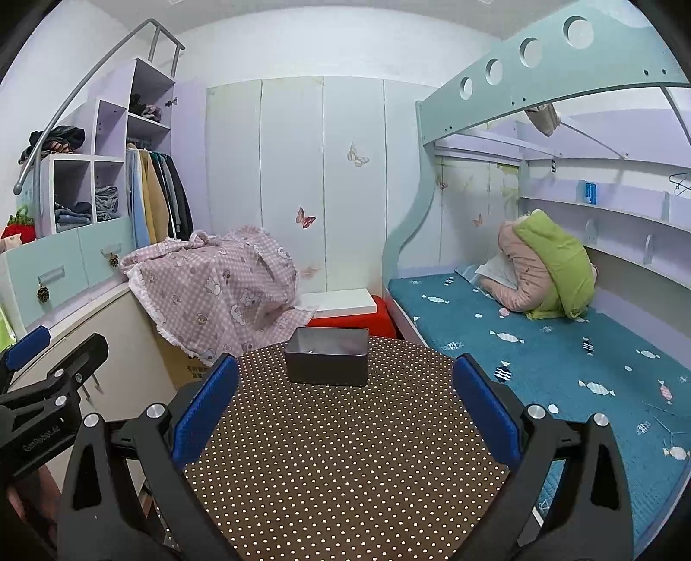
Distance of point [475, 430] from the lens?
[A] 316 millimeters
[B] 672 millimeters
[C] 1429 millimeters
[A]
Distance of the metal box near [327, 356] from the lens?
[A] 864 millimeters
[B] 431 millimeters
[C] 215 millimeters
[B]
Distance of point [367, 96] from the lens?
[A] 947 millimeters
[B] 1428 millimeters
[B]
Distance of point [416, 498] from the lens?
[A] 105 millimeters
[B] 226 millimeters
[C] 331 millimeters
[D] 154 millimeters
[B]
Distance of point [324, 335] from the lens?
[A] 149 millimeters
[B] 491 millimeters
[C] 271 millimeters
[B]
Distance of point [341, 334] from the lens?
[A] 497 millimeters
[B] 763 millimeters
[A]
